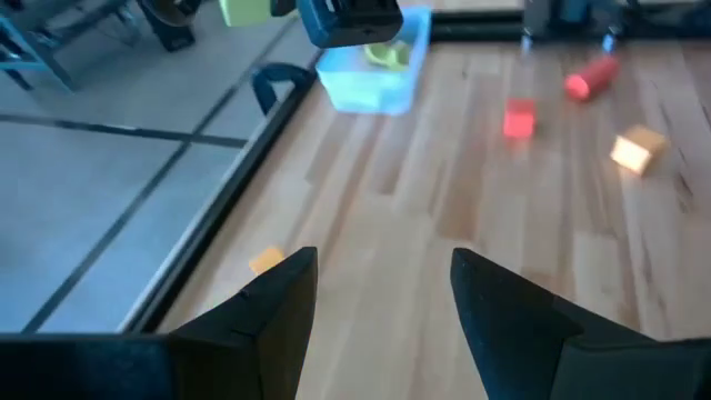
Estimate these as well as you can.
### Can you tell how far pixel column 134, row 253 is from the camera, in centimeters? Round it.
around 159 centimeters

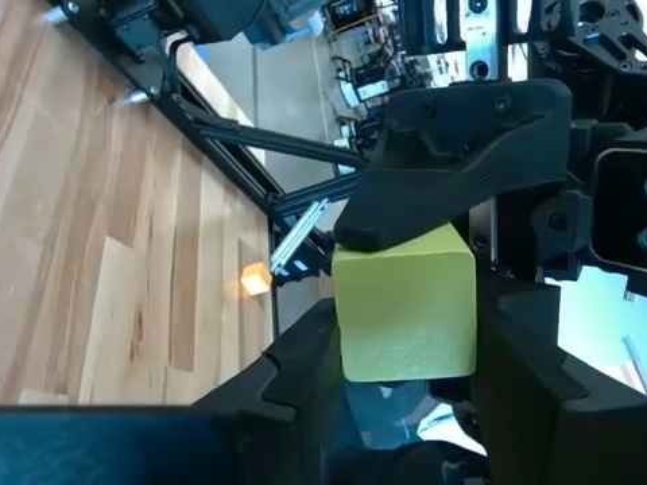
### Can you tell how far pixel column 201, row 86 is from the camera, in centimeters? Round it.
around 65 centimeters

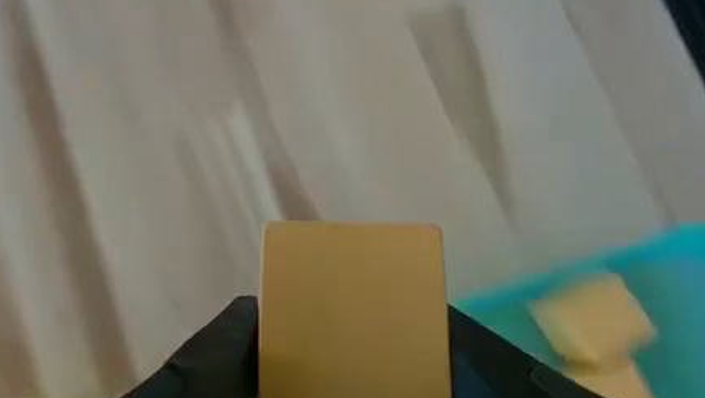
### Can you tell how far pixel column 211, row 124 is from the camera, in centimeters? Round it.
around 26 centimeters

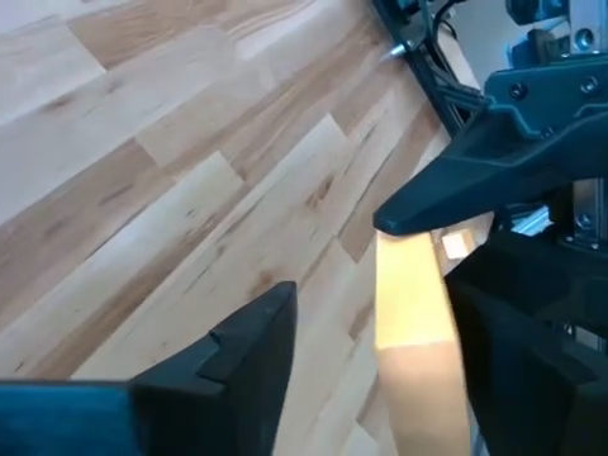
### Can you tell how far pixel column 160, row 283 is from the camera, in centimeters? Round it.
around 29 centimeters

